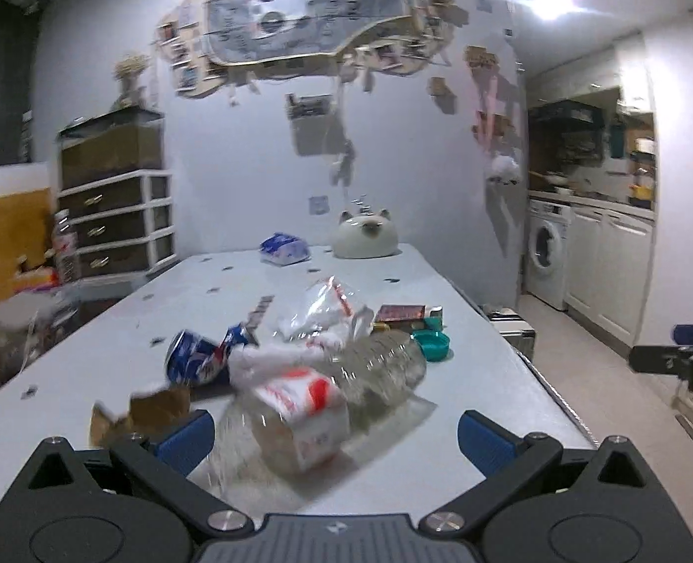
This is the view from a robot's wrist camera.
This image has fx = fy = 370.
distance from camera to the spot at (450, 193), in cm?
111 cm.
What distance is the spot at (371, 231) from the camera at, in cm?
93 cm.
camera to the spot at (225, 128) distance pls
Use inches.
41 in.
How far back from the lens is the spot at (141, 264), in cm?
92 cm.
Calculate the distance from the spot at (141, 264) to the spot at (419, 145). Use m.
0.89 m.
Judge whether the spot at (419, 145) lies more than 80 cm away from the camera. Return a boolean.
True
